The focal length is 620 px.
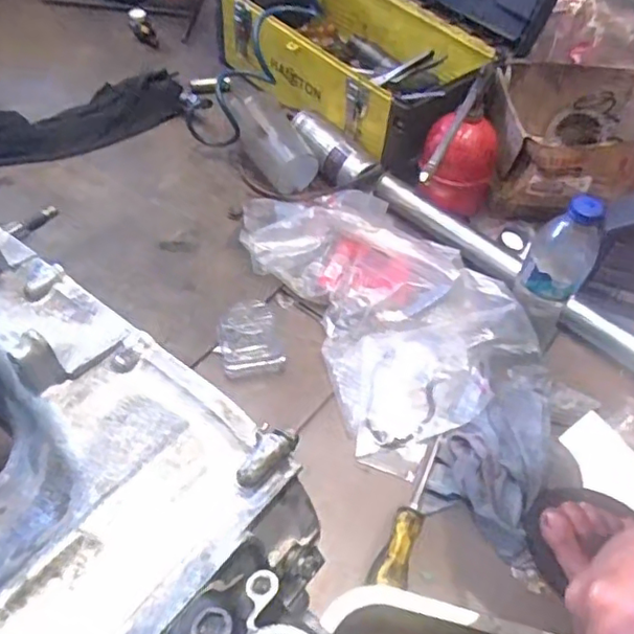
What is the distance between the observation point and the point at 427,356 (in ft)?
2.384

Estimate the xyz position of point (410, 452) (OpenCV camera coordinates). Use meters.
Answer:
(0.099, 0.143, 0.661)

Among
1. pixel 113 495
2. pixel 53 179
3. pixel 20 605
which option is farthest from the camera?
pixel 53 179

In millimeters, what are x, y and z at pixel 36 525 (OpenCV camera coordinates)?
(-115, 85, 255)

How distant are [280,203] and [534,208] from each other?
35.9 cm

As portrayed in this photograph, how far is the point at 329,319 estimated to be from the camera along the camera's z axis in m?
0.745

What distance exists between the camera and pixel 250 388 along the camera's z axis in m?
0.696

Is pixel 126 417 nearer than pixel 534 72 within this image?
Yes

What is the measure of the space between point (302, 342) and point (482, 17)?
0.659 m

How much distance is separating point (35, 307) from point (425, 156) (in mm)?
685

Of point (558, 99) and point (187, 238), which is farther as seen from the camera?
point (558, 99)

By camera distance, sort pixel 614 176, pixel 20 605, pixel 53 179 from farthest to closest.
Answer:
pixel 53 179
pixel 614 176
pixel 20 605

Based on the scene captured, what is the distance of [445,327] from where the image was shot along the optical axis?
68.7 centimetres

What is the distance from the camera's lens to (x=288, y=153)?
35.48 inches

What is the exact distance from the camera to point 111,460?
265 mm

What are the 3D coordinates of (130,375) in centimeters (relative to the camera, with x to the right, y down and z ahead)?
(-8.7, 2.7, 29.1)

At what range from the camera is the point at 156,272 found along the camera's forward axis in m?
0.821

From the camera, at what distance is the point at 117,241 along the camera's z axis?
2.753ft

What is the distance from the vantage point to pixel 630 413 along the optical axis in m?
0.686

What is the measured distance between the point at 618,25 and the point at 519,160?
38.7cm

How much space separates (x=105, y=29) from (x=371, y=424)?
1.023 meters

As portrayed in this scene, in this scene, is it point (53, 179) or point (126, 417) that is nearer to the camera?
point (126, 417)

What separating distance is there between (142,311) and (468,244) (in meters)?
0.435
